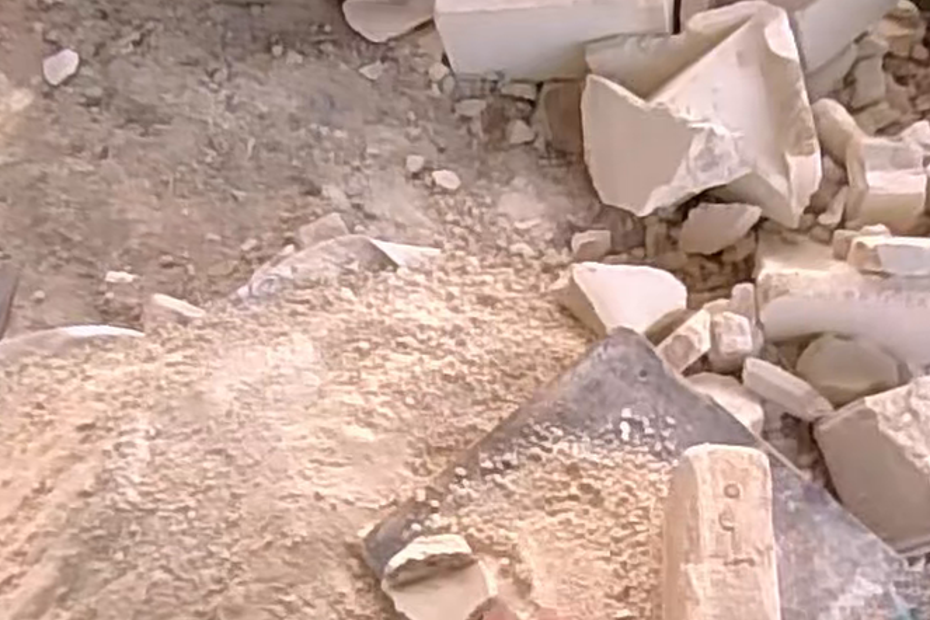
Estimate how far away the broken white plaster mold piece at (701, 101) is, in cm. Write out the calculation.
Edges: (581, 115), (813, 115)
True size ≈ 18.4 cm
Size in pixels = 813 - 581 = 232 px
Focal length ≈ 990 px
Distance from the camera = focal length × true size / size in pixels = 990 × 18.4 / 232 = 78.5 cm
